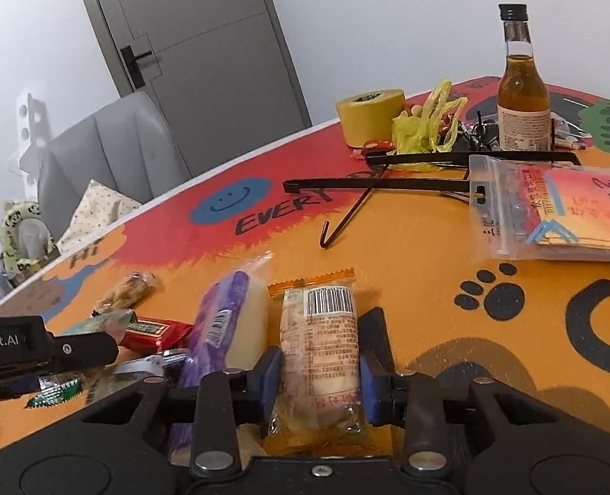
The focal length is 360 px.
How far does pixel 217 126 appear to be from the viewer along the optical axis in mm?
1835

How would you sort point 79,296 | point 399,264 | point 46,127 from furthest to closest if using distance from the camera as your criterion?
point 46,127
point 79,296
point 399,264

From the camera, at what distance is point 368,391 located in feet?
0.332

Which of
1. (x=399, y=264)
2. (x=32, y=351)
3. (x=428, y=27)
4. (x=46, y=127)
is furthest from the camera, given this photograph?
(x=46, y=127)

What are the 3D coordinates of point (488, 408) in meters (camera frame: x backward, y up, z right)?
(-0.070, -0.037, 0.042)

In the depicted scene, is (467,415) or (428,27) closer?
(467,415)

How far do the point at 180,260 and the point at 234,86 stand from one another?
5.588 feet

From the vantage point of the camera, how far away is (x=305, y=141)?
489 millimetres

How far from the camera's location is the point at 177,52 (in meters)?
1.579

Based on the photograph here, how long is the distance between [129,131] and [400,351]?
995mm

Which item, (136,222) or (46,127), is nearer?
(136,222)

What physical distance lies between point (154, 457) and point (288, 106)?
204.1 centimetres

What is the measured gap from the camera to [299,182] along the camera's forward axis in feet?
1.150

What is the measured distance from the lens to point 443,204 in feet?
0.886

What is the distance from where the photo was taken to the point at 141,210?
480 mm

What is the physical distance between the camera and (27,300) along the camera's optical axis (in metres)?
0.389

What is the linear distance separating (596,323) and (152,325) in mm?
269

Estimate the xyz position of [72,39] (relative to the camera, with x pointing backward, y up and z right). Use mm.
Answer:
(-1329, 1062, -1169)

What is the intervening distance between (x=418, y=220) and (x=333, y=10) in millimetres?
1209

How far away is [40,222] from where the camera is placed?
54.70 inches

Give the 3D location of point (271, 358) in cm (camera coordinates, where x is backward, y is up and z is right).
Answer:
(-12.5, -3.9, -1.2)

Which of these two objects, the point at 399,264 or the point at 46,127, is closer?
the point at 399,264

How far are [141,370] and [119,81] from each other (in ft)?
6.048
